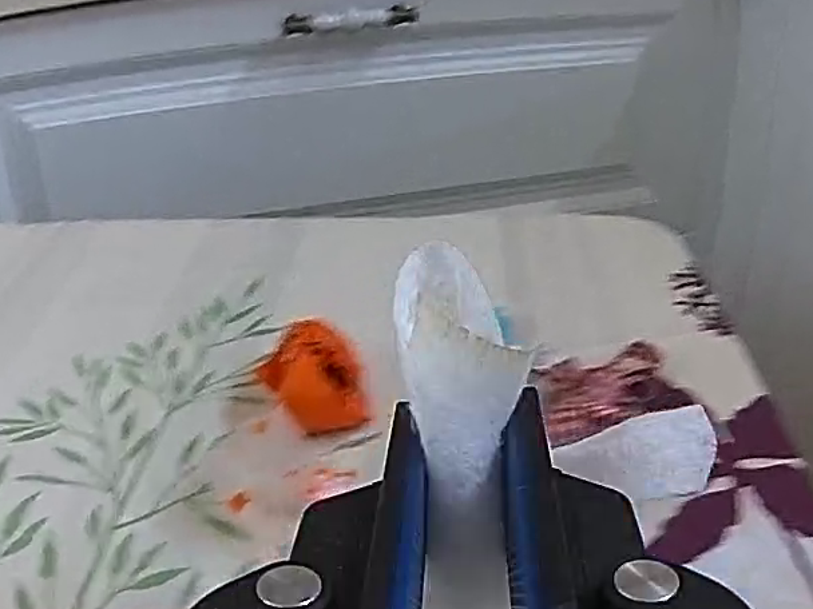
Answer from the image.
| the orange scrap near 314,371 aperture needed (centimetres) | 4.7 |
